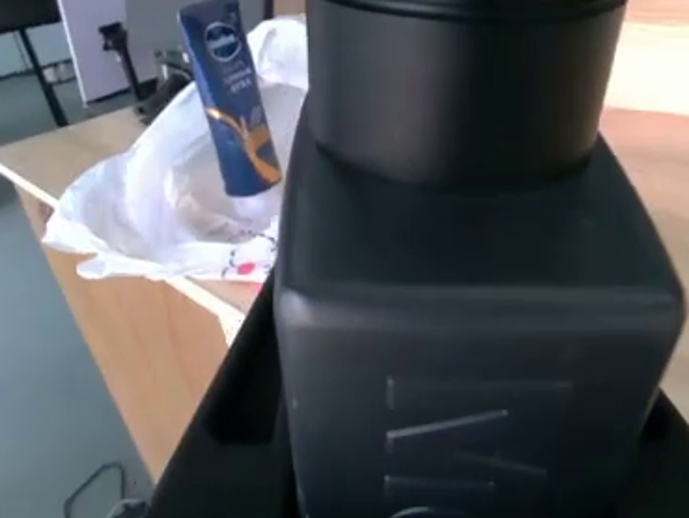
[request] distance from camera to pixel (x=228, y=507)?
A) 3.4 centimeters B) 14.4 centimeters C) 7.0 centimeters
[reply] C)
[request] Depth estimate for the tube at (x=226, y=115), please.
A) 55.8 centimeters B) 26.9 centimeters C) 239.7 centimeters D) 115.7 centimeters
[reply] A)
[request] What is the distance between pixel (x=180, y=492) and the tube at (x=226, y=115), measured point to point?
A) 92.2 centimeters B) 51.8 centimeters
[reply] B)
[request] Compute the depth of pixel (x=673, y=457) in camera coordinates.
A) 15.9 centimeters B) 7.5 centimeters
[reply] B)
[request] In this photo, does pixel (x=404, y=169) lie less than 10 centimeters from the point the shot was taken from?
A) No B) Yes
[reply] B)
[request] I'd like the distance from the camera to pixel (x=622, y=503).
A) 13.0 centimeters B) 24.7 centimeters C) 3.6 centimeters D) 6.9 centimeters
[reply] D)
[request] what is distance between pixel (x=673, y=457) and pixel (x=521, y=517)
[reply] 2.4 centimeters
